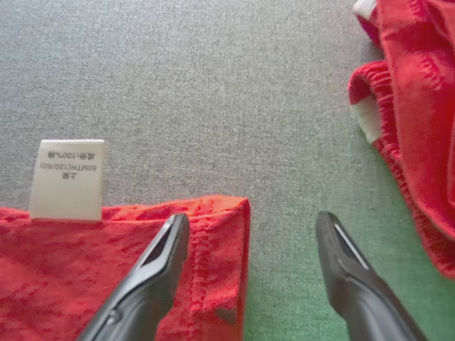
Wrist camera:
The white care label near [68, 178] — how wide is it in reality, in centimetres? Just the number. 3.0
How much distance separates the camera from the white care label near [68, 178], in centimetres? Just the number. 13.3
